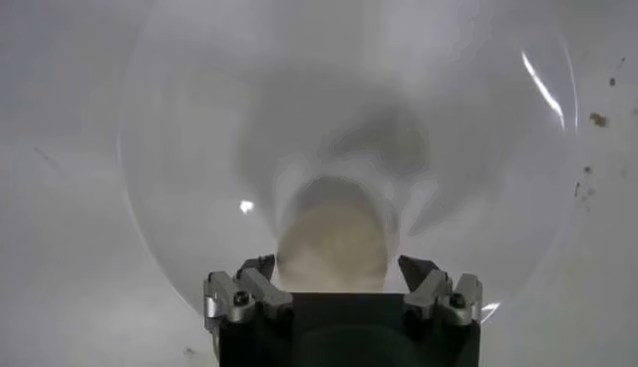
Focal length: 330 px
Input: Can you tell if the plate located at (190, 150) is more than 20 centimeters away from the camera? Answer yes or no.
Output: yes
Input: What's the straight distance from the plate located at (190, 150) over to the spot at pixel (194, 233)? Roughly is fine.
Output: approximately 6 centimeters
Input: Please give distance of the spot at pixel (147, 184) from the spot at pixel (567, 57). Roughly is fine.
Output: approximately 33 centimeters
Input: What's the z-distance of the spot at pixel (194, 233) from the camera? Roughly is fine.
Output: approximately 24 centimeters
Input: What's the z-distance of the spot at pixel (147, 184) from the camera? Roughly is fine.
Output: approximately 24 centimeters
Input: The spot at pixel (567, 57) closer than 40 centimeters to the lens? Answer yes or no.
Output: yes
